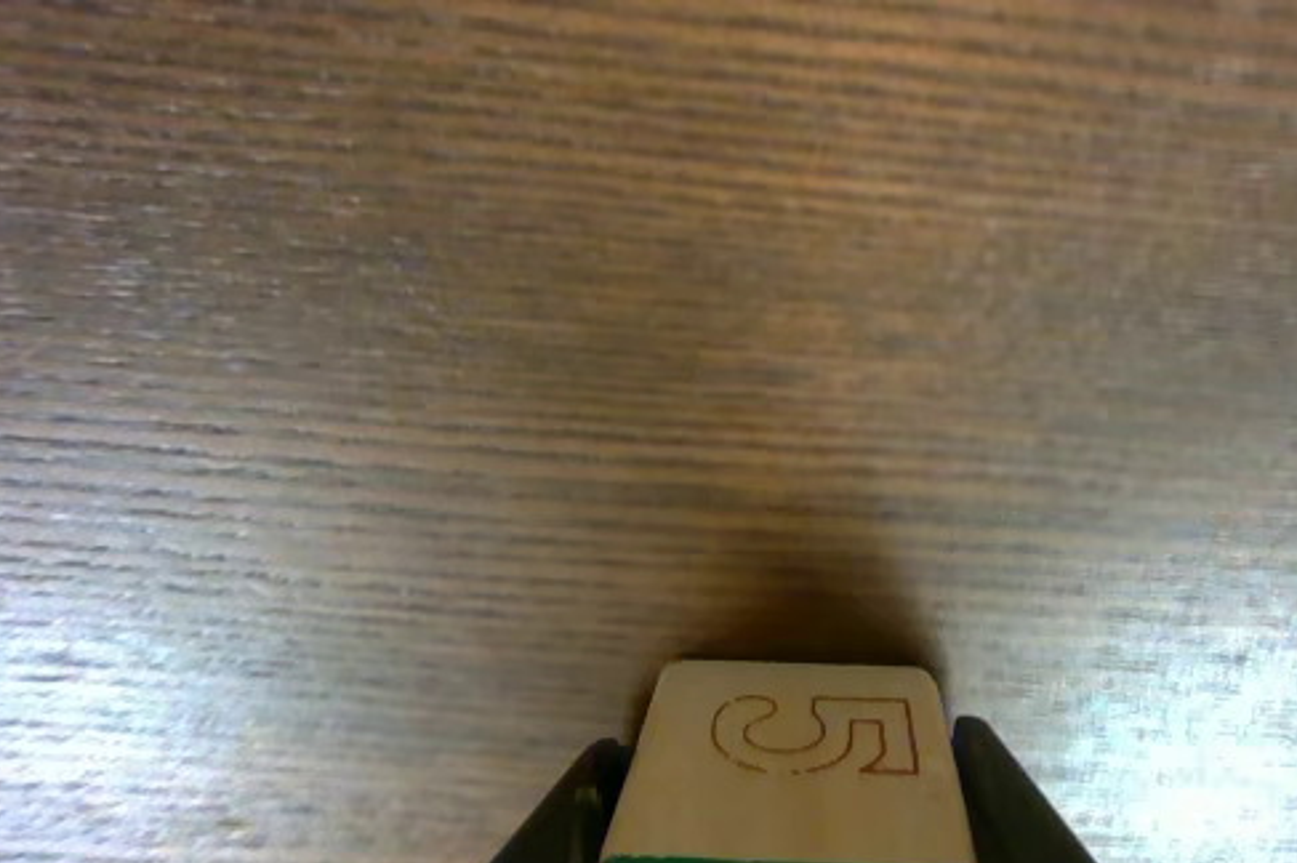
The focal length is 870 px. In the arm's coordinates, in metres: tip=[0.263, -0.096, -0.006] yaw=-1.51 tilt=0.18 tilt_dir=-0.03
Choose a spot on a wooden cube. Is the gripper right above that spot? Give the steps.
Wooden cube: at (786, 851)
Going straight down, the gripper lands at: (758, 787)
Error right in the image ≈ 0.002 m
Error up in the image ≈ 0.010 m, after correcting for the viewing angle (in raw pixels, the point is below the landing spot)
Image right, in the arm's axes = (cos(yaw), sin(yaw)) = (cos(-1.51), sin(-1.51)) = (0.061, -0.998)
Image up, in the arm's axes = (-sin(yaw), cos(yaw)) = (0.998, 0.061)
Move = error right * image right + error up * image up = 0.002 * (0.061, -0.998) + 0.010 * (0.998, 0.061) = (0.010, -0.001) m
Target = tip + move = (0.263, -0.096) + (0.010, -0.001) = (0.273, -0.097) m
Length of the move = sqrt(0.010^2 + (-0.001)^2) = 0.010 m
Lined up (within 0.02 m)? 0.010 < 0.02, so yes
